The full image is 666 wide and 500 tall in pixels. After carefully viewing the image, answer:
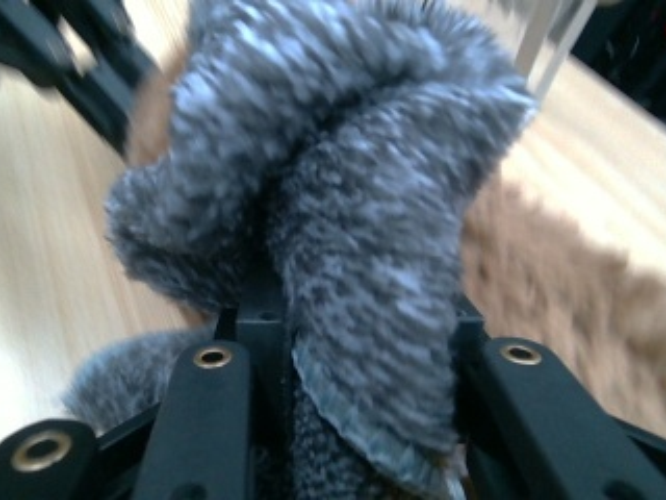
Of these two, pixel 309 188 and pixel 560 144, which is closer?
pixel 309 188

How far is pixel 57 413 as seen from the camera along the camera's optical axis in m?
0.177

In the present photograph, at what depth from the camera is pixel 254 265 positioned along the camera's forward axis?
0.295ft

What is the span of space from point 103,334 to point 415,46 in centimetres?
18.9

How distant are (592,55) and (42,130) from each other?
169.7 centimetres

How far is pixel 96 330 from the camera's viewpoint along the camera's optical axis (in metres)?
0.203

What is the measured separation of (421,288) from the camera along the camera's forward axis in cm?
7.2

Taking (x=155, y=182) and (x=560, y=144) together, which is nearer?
(x=155, y=182)

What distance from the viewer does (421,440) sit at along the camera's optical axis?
7.0 cm

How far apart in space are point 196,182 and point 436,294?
1.75 inches

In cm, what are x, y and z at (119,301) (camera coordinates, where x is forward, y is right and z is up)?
(21.5, -10.5, -2.5)

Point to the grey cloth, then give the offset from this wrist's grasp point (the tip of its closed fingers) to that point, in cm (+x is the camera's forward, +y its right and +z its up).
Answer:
(346, 209), offset (-3.7, 0.2, 1.3)

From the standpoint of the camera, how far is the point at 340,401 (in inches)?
2.82

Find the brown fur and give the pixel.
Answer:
(577, 301)

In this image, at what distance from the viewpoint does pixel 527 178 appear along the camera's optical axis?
0.360 metres

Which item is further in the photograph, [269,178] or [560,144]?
[560,144]

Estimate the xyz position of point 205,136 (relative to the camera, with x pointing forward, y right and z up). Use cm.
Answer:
(7.5, -2.2, 1.9)

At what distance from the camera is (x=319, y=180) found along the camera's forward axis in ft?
0.258

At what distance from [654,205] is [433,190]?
0.389m
